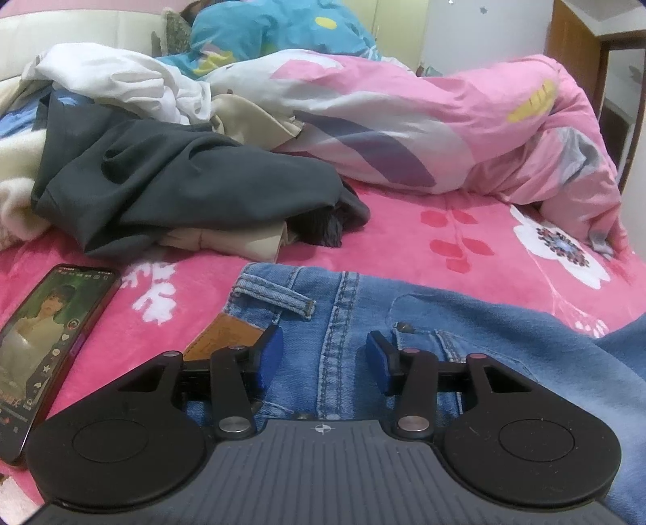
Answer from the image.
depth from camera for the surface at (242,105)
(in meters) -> around 0.437 m
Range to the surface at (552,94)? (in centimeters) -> around 42.0 cm
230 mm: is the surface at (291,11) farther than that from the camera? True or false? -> true
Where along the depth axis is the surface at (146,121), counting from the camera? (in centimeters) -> around 26.0 cm
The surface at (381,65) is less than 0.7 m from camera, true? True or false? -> true
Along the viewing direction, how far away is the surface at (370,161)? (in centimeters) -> around 42.3 cm
